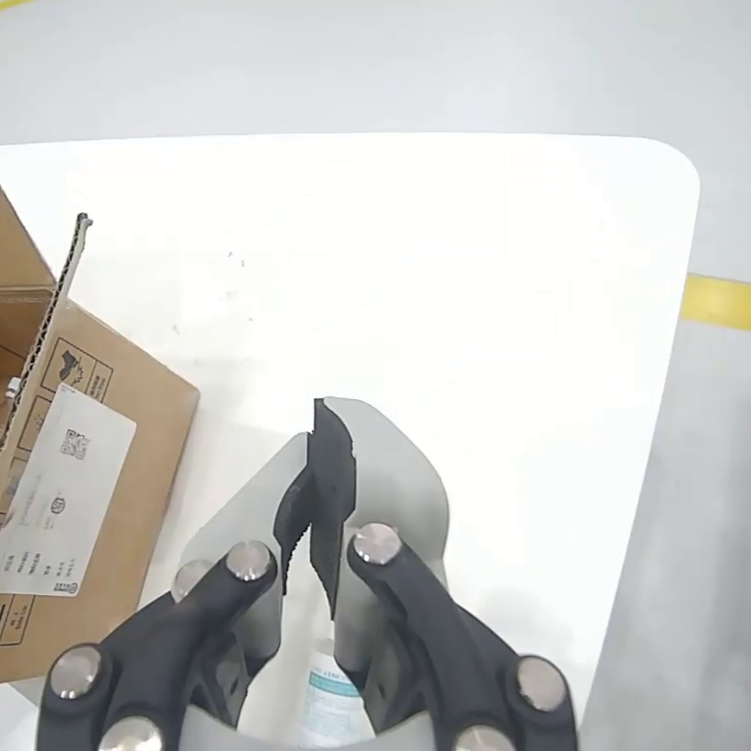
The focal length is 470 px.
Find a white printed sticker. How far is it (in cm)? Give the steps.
Position in the image: (59, 506)
Endpoints: (25, 593), (100, 404)
Size in pixels = √((100 − 25)² + (593 − 404)²) = 203 px
True size ≈ 12.5 cm
Distance from the camera = focal length × true size / size in pixels = 470 × 12.5 / 203 = 28.9 cm
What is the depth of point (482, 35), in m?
1.221
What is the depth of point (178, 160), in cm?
53.1
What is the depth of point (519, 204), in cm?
37.2
